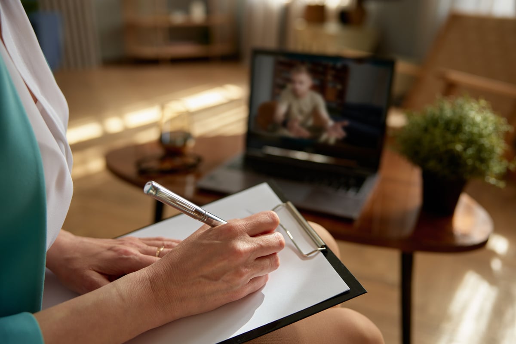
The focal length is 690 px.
<question>Depth order question: does the surface at (446, 224) come after the silver pen going away from the camera? (Y/N)</question>
<answer>Y</answer>
<question>Tell me how far into the scene the metal clipboard clip at (303, 226) sits, measured from the camera. Answer in cm. Roughly is fine.</question>
<answer>99 cm</answer>
<question>Of the two, the surface at (376, 131) and the surface at (71, 283), which is closest to the camera?</question>
<answer>The surface at (71, 283)</answer>
<question>Say how far the silver pen at (181, 204) is from the metal clipboard clip at (303, 226). Answer in cm. Roughly is fine.</question>
<answer>19 cm</answer>
<question>How far back from the lens is the surface at (350, 132) (cm)? Roughly is fine.</question>
<answer>138 cm</answer>
<question>How far are the surface at (71, 283) and the surface at (446, 224) from each other (cm)? Roughly is fine.</question>
<answer>66 cm</answer>
<question>how far the surface at (350, 132) from the surface at (376, 131)
Answer in cm. Roughly is fine.</question>
<answer>5 cm</answer>
